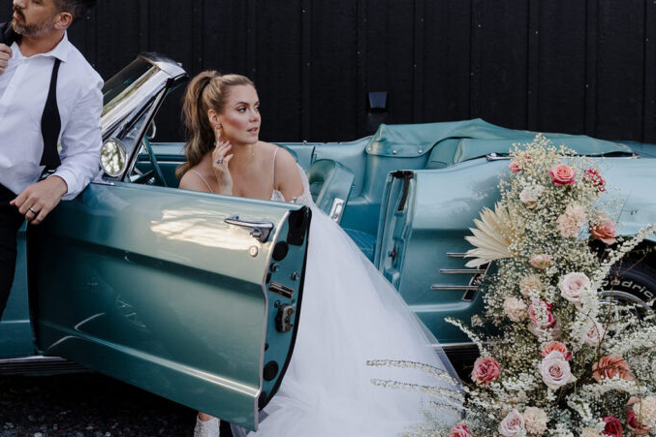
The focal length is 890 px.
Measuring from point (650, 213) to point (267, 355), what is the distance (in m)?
1.80

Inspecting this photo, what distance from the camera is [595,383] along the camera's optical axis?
304cm

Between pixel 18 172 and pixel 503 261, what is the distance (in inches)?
69.3

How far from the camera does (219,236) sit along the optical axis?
2.49 metres

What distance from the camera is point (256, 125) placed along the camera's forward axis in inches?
136

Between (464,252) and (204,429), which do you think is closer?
(204,429)

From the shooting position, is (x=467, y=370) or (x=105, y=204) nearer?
(x=105, y=204)

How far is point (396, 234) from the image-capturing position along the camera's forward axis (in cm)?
340

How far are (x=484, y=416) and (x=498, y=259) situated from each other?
0.60m

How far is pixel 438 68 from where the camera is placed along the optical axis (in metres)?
6.29

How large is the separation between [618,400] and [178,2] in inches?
161

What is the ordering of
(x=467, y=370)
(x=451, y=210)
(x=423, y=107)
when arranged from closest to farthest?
(x=451, y=210) < (x=467, y=370) < (x=423, y=107)

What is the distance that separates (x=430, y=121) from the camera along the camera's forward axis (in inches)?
253

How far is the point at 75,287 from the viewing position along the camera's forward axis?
281 centimetres

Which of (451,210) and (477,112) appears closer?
(451,210)

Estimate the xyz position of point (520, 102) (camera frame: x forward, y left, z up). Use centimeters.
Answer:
(641, -137, 83)

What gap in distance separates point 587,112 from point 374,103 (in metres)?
1.75

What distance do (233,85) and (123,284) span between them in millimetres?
1037

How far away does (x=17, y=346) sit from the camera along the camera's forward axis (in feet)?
9.82

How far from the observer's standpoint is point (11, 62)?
262 centimetres

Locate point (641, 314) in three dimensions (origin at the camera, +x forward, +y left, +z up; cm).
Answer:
(358, -124, -38)

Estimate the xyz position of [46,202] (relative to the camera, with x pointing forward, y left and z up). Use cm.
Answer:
(256, 83, 5)

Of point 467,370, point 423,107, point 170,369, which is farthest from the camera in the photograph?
point 423,107
